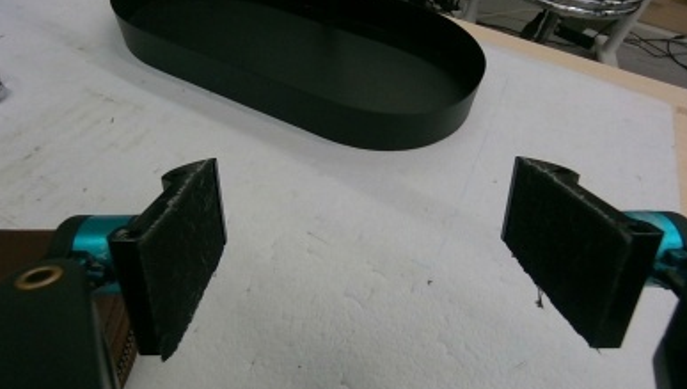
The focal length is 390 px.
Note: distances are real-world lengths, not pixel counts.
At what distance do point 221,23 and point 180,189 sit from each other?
0.297 meters

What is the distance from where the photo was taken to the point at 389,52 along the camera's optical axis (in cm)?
32.8

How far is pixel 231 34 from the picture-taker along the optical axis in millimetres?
326

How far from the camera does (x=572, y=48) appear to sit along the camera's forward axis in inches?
69.40

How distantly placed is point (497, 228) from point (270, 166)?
0.135m

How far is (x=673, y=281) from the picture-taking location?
75 mm

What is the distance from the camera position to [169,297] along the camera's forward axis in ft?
0.255

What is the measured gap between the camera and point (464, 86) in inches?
11.63

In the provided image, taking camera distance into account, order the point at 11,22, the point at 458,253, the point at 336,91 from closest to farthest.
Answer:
the point at 458,253 → the point at 336,91 → the point at 11,22

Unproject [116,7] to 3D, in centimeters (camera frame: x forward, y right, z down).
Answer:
(29.1, -17.4, -14.3)

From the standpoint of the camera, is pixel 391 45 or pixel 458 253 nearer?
pixel 458 253

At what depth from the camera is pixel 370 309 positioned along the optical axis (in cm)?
17.7

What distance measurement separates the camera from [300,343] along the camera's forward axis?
0.164 meters

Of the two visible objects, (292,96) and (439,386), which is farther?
(292,96)

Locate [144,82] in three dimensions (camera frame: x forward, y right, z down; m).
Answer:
(0.271, -0.142, -0.080)

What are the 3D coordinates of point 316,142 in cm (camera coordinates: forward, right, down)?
(24.7, -1.7, -3.3)

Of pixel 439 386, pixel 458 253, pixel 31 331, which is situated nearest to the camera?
pixel 31 331

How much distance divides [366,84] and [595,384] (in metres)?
0.229

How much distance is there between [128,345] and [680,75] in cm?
218.1

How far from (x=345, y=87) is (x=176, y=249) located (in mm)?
231

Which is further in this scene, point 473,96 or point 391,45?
point 391,45

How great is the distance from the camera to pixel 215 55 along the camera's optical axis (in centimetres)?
30.2

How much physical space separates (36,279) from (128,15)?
33.0cm
